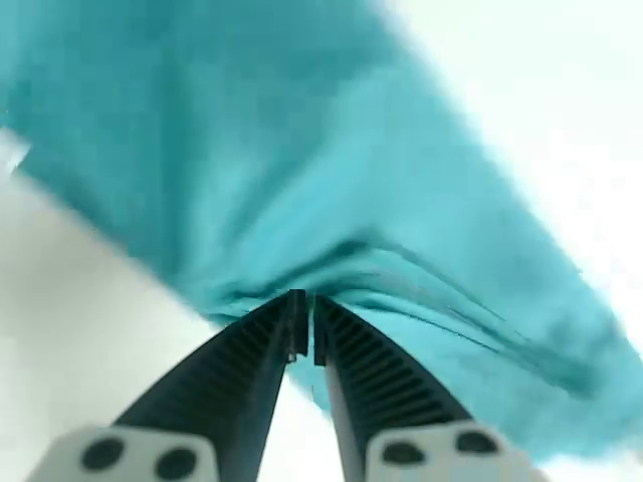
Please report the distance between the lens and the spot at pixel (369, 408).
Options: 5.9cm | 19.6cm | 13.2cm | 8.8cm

8.8cm

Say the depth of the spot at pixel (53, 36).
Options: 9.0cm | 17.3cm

17.3cm

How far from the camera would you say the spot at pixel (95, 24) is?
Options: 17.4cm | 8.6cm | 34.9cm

17.4cm

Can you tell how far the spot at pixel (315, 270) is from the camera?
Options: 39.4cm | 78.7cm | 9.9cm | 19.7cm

19.7cm

